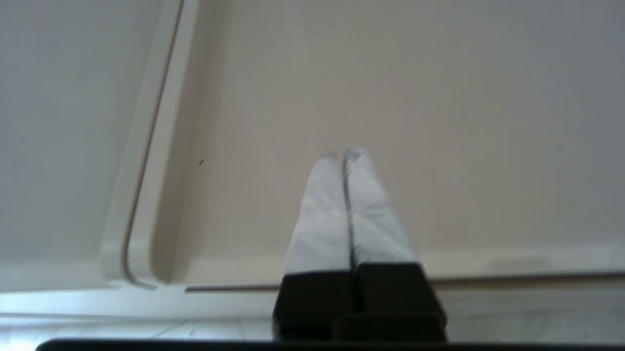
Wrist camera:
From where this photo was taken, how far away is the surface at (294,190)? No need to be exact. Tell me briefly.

0.28 m.

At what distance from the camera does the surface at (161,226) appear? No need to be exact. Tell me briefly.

Approximately 0.25 m.

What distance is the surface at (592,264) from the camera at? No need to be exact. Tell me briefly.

Its depth is about 0.22 m.

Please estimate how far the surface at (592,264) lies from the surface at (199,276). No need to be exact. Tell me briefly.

Roughly 0.29 m in a straight line.

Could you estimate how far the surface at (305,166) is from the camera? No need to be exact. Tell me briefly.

The depth is 0.28 m.

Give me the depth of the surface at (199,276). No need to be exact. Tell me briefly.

Its depth is about 0.26 m.

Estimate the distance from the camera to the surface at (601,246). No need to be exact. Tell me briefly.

About 0.23 m from the camera.

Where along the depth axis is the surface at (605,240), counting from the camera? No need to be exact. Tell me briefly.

0.23 m from the camera.

